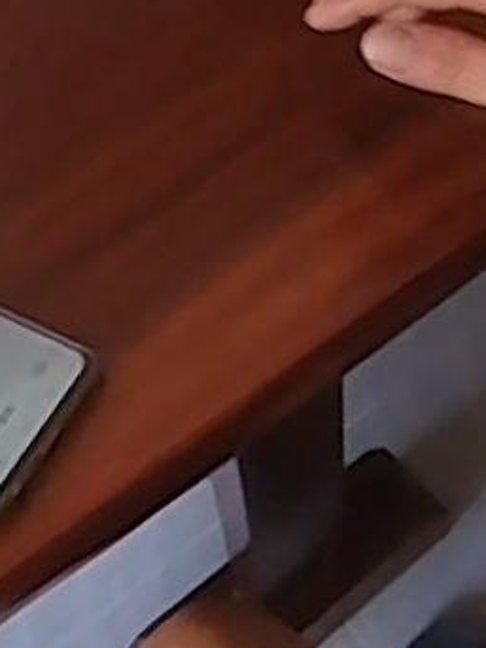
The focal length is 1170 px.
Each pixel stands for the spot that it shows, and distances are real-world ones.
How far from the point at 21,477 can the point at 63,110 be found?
0.188 metres

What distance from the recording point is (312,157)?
52.2cm

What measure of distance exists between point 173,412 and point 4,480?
0.064m

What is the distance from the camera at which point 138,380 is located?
43.3 centimetres

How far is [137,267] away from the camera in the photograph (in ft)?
1.588

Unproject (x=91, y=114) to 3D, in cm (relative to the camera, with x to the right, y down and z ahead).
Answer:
(-6.9, -9.6, 52.8)

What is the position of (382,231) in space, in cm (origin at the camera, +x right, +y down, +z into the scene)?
(5.9, -4.0, 49.2)

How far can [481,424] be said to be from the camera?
122.3 centimetres

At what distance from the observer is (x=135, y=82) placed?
537mm

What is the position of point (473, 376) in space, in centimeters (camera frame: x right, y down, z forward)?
(23.6, 5.3, 119.8)

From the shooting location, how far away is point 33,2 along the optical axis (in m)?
0.585

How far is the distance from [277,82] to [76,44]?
10.3 cm

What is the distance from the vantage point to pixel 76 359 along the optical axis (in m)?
0.445

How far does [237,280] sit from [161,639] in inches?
10.92

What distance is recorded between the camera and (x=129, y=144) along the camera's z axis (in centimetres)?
51.4

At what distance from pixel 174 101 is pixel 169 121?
1.3cm

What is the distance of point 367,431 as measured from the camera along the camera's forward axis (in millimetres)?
1222
